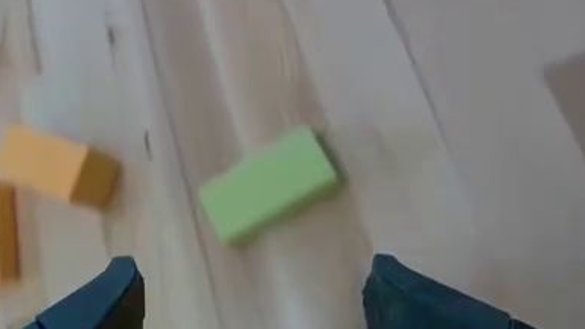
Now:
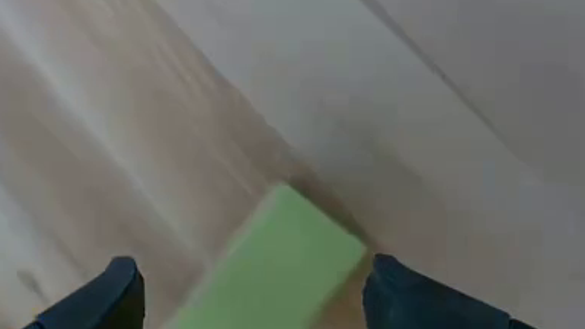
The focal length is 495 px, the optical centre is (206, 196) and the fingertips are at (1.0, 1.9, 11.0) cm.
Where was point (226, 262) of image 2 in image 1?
[254, 159]
